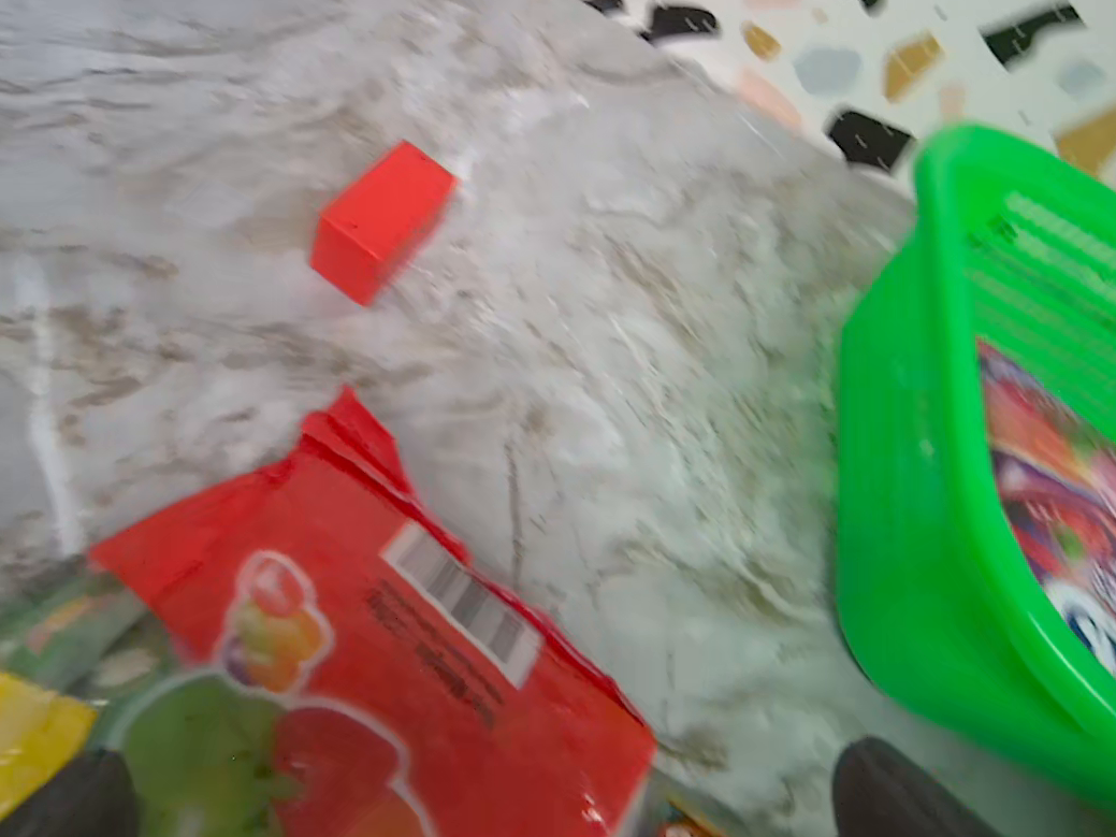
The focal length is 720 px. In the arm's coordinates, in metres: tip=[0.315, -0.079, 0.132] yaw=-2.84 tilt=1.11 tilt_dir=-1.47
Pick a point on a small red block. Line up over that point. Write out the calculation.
Small red block: at (382, 213)
Spot straight below the gripper: (357, 825)
Error right in the picture ≈ -0.002 m
Error up in the picture ≈ 0.184 m
Picture right, in the arm's axes = (cos(yaw), sin(yaw)) = (cos(-2.84), sin(-2.84)) = (-0.955, -0.297)
Picture up, in the arm's axes = (-sin(yaw), cos(yaw)) = (0.297, -0.955)
Move = error right * picture right + error up * picture up = -0.002 * (-0.955, -0.297) + 0.184 * (0.297, -0.955) = (0.057, -0.175) m
Goal = tip + move = (0.315, -0.079) + (0.057, -0.175) = (0.372, -0.254) m
Distance to move = sqrt(0.057^2 + (-0.175)^2) = 0.184 m
Lined up before moving (within 0.02 m)? 0.184 >= 0.02, so no
